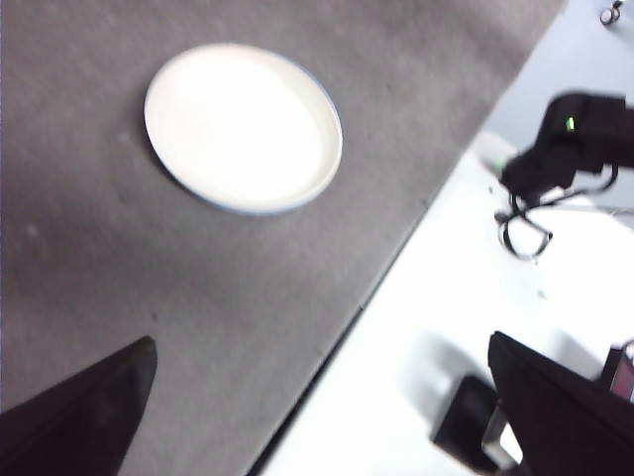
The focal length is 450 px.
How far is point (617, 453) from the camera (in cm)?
7.5
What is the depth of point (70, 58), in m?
0.479
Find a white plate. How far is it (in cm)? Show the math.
Location: (244, 125)
Edge pixels: (147, 89), (338, 166)
Apparent span = sqrt((338 - 147)^2 + (166 - 89)^2) = 206 px
Real span ≈ 20.6 cm
Depth = focal length * real span / apparent span = 450 * 20.6 / 206 = 45.0 cm
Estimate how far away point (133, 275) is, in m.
0.423
